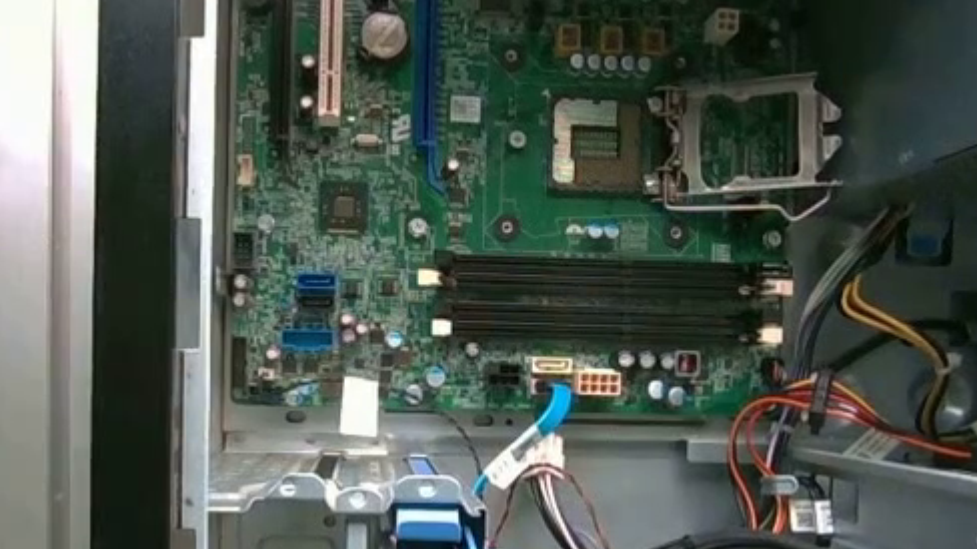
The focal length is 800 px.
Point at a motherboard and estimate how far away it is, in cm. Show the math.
Location: (535, 143)
Edge pixels: (234, 145), (824, 161)
Span in the image = √((824 - 234)² + (161 - 145)²) = 590 px
Physical span ≈ 24.7 cm
Distance from the camera = focal length · physical span / span in the image = 800 · 24.7 / 590 = 33.5 cm
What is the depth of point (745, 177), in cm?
33.5
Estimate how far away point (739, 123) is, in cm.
34.0
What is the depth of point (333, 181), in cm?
34.1
